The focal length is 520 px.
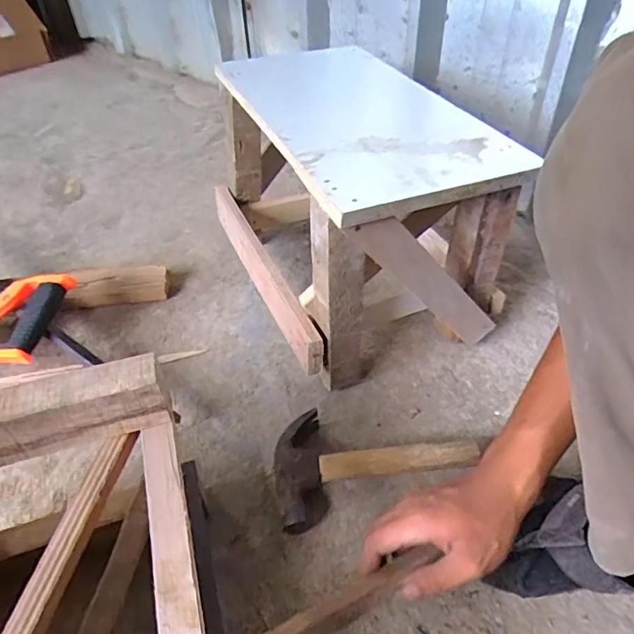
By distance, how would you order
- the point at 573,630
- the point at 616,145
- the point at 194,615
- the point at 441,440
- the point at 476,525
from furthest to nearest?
the point at 441,440
the point at 573,630
the point at 476,525
the point at 194,615
the point at 616,145

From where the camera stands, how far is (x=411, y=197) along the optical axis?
460mm

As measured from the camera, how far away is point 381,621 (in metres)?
0.457

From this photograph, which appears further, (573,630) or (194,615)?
(573,630)

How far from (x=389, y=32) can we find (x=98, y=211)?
0.630 m

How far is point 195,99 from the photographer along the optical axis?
1.181 m

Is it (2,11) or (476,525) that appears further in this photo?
(2,11)

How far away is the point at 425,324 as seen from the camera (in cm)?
71.9

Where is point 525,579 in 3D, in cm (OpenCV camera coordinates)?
(18.2, 22.8, 45.0)

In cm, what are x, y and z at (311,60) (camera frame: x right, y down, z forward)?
(-0.8, -37.7, 75.5)

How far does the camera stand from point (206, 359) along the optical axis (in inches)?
26.92

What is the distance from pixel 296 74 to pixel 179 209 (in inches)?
13.34

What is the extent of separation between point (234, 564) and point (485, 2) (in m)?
0.864

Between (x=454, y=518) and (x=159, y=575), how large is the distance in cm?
21.8

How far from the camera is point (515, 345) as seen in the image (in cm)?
68.7

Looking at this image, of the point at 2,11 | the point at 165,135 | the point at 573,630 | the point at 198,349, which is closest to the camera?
the point at 573,630

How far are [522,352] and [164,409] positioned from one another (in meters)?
0.477

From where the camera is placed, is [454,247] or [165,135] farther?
[165,135]

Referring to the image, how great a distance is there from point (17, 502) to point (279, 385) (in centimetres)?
31.0

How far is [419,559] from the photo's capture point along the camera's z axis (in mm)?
417

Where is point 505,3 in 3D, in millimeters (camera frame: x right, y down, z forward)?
(285, -474, 777)

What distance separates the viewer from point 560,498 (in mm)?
487

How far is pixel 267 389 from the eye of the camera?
2.129ft
